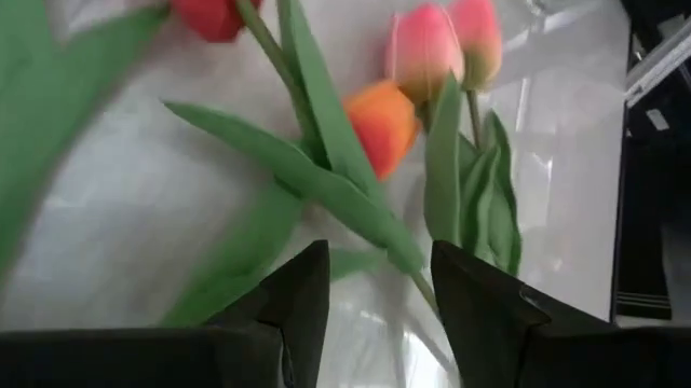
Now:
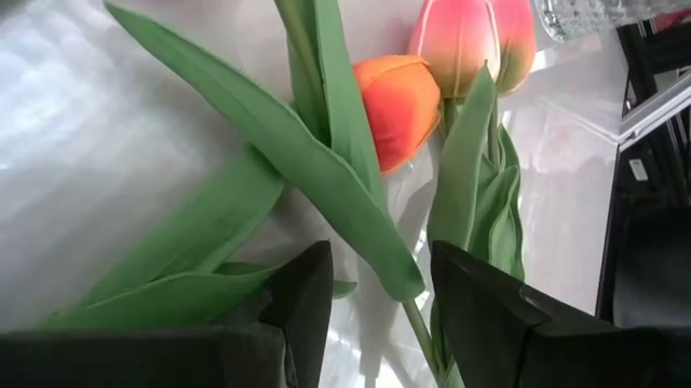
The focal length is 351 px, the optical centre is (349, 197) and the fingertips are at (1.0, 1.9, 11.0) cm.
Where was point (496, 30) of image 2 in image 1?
[456, 39]
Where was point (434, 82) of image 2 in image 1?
[408, 99]
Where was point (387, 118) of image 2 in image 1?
[373, 137]
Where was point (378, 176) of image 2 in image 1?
[375, 182]
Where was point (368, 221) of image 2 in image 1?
[372, 218]
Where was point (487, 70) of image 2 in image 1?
[453, 76]
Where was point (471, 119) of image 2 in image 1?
[444, 122]
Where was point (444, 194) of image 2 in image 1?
[432, 188]
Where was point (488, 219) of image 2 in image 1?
[477, 195]
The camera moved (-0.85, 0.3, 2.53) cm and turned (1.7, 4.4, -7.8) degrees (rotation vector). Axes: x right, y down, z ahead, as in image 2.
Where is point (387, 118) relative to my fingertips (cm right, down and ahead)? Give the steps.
In image 1: (373, 137)
Lens distortion: small
Corrected for the turn = (373, 137) rotated by (-1.7, -4.4, 7.8) degrees = (353, 150)
Parallax in x = 353 - 387 = -34 px
Pixels from centre = 353 - 349 = 4 px
Depth = (focal length × move right - pixels from centre × move ahead) / parallax = (351 × (-0.85) - 4 × 2.53) / (-34) = (-298.35 - 10.12) / (-34) = -308.47 / (-34) = 9.1 cm
Right of the camera = (x - centre x) × depth / focal length = (387 - 349) × 9.1 / 351 = 1.0 cm
Down from the camera = (y - centre y) × depth / focal length = (118 - 197) × 9.1 / 351 = -2.0 cm
Offset = (right, down, depth) - fingertips = (1.0, -2.0, 9.1) - (1.0, 1.9, 11.0) = (0.0, -3.9, -1.9) cm
Between the fingers? no
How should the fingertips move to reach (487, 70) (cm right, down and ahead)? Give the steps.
In image 1: (453, 76)
Lens distortion: small
Corrected for the turn = (453, 76) rotated by (-1.7, -4.4, 7.8) degrees = (438, 103)
Parallax in x = 438 - 487 = -49 px
Pixels from centre = 438 - 349 = 89 px
Depth = (focal length × move right - pixels from centre × move ahead) / parallax = (351 × (-0.85) - 89 × 2.53) / (-49) = (-298.35 - 225.17) / (-49) = -523.52 / (-49) = 10.7 cm
Right of the camera = (x - centre x) × depth / focal length = (487 - 349) × 10.7 / 351 = 4.2 cm
Down from the camera = (y - centre y) × depth / focal length = (70 - 197) × 10.7 / 351 = -3.9 cm
Offset = (right, down, depth) - fingertips = (4.2, -3.9, 10.7) - (1.0, 1.9, 11.0) = (3.2, -5.8, -0.3) cm
Between the fingers? no
